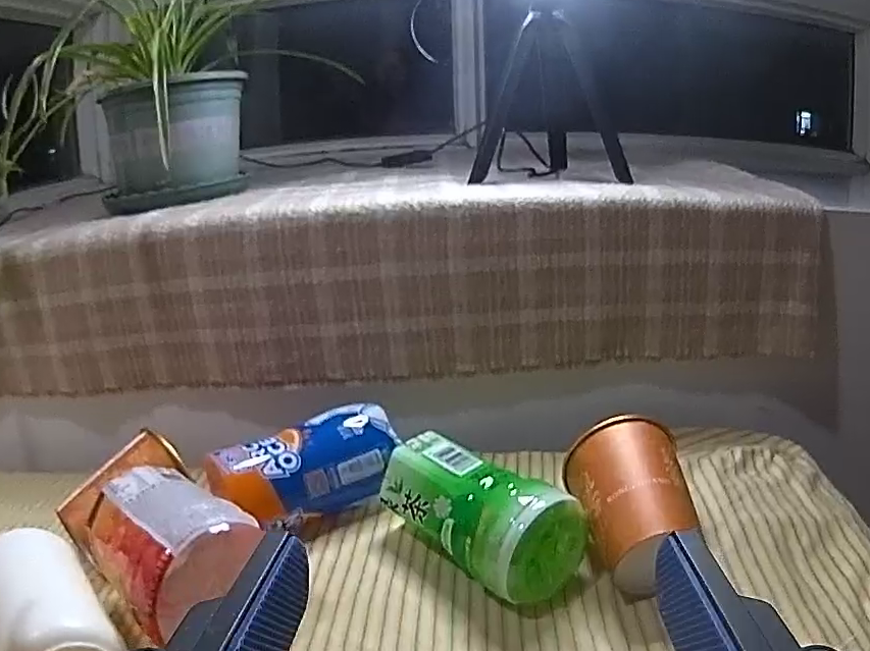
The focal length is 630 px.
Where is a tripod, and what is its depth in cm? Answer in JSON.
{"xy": [543, 33], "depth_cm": 45.1}
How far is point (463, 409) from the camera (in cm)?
47.8
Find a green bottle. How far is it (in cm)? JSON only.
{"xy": [508, 529], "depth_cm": 29.9}
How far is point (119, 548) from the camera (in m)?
0.262
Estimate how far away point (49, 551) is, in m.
0.258
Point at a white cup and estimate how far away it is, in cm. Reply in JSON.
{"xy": [49, 635], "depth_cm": 20.4}
